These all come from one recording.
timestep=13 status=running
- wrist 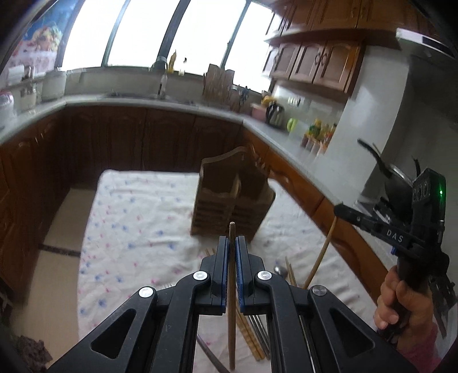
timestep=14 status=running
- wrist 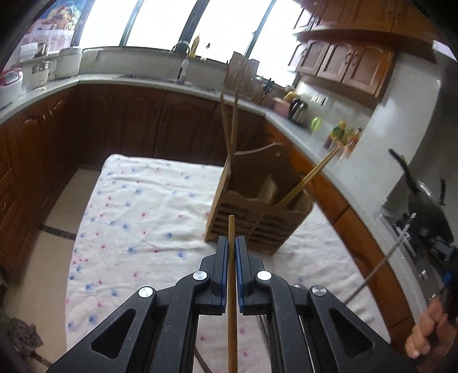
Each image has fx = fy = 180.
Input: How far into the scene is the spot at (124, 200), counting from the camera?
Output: Approx. 23.5 centimeters.
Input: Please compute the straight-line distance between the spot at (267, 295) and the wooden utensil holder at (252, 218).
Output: Approx. 13.7 centimeters.
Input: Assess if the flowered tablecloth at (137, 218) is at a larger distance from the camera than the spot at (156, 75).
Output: No.
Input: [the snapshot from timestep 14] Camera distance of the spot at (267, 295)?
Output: Approx. 6.6 centimeters.
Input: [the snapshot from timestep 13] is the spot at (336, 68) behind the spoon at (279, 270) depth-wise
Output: Yes.
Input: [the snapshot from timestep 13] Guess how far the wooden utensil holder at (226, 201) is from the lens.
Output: Approx. 28.8 centimeters.
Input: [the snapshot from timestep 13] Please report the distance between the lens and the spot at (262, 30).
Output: Approx. 132.3 centimeters.
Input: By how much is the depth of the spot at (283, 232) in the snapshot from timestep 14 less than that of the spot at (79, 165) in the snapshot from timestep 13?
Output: 79.2 centimeters.
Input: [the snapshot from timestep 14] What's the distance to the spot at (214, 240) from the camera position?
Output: Approx. 22.7 centimeters.
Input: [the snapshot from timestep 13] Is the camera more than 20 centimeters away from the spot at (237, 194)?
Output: Yes.
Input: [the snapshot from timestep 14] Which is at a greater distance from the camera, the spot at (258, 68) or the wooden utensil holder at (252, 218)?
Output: The spot at (258, 68).
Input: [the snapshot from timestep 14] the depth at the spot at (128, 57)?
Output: Approx. 107.0 centimeters.
